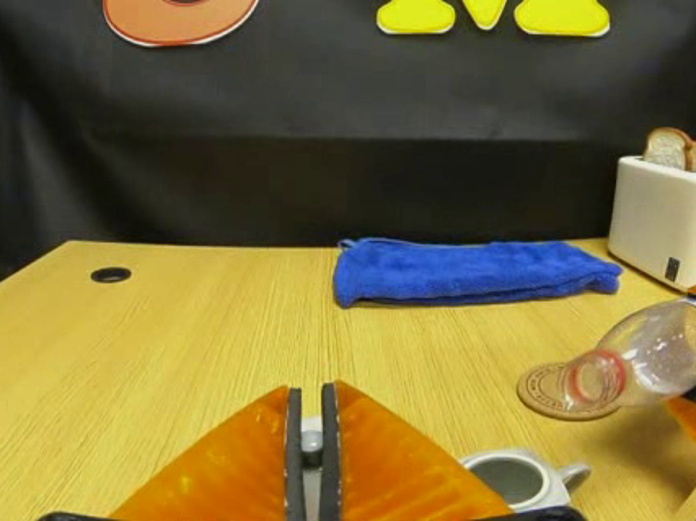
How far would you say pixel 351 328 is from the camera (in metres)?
0.508

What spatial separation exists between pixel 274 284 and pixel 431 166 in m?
0.279

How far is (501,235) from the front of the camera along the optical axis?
2.416ft

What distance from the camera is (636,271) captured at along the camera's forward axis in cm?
61.7

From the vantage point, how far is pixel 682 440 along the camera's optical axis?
0.986ft

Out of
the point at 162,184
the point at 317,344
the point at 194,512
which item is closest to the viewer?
the point at 194,512

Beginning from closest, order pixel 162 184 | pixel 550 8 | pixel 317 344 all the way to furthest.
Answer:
pixel 317 344
pixel 550 8
pixel 162 184

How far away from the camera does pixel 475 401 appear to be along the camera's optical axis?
38.4 centimetres

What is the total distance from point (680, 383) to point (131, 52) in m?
0.803

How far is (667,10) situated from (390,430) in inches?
30.68

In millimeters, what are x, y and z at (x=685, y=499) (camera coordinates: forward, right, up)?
(243, 210, -181)

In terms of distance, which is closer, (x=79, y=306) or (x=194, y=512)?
(x=194, y=512)

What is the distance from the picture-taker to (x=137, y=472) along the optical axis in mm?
286

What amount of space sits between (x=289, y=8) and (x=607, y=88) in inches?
18.60

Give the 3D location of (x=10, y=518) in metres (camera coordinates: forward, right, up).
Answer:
(0.218, -0.184, -0.181)

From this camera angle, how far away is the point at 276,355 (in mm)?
452

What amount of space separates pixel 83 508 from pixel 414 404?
24.6 cm

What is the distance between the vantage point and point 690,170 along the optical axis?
53.6 cm

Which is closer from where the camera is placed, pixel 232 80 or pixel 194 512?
pixel 194 512

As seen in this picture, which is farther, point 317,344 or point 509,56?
point 509,56

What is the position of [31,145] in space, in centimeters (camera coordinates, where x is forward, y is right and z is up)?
(75.2, -54.1, 20.4)

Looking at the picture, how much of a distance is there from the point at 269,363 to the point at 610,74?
2.004 ft

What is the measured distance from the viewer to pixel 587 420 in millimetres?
344
